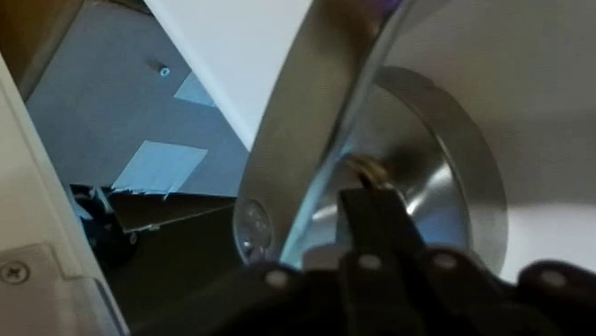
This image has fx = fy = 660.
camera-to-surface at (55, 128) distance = 45.1 cm
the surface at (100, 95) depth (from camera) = 45.3 cm
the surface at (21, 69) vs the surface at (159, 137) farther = The surface at (159, 137)
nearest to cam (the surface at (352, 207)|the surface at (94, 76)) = The surface at (352, 207)
